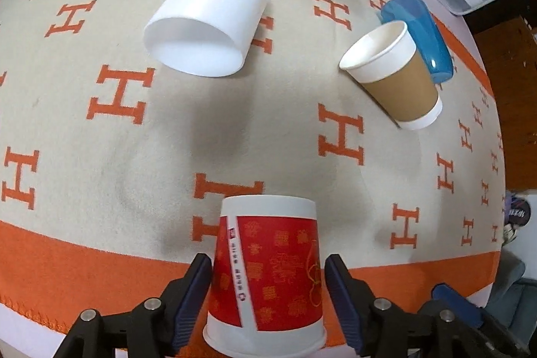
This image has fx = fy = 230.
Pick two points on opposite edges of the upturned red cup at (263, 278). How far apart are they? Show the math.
Physical span ≈ 5.5 cm
Opposite edges: (212, 278), (321, 278)
Span in pixels = 321 - 212 = 109 px
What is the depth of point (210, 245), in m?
0.152
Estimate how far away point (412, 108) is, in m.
0.163
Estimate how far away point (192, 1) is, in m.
0.093
